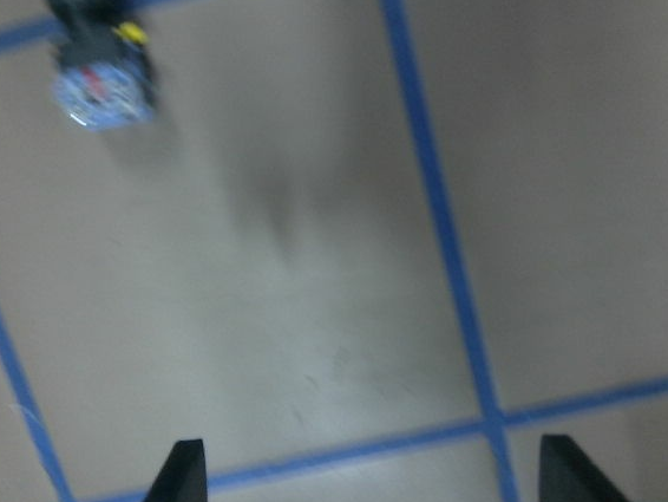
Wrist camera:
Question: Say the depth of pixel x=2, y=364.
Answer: 28.8 cm

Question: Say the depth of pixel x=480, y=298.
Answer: 27.7 cm

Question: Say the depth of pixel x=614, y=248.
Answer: 27.2 cm

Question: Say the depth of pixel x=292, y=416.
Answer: 29.1 cm

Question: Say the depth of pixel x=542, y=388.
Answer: 28.6 cm

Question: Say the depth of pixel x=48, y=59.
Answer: 25.8 cm

